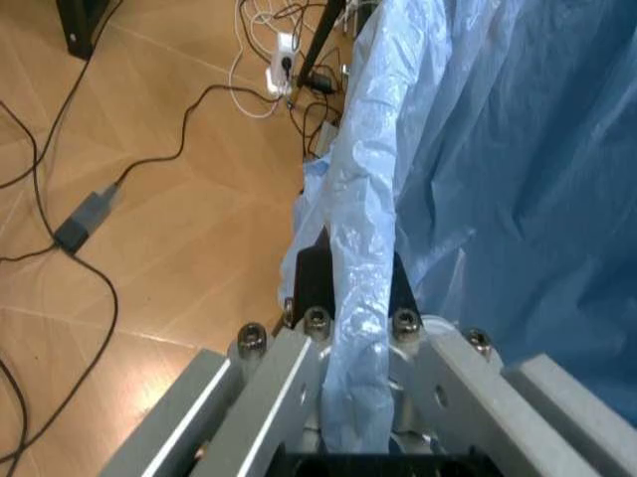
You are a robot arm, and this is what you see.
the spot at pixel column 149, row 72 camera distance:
110.5 cm
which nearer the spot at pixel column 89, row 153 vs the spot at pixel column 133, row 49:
the spot at pixel column 89, row 153
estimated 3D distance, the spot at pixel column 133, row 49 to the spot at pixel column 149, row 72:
9.0 cm
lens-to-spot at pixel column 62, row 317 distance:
76.9 cm
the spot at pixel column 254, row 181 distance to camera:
110.2 cm
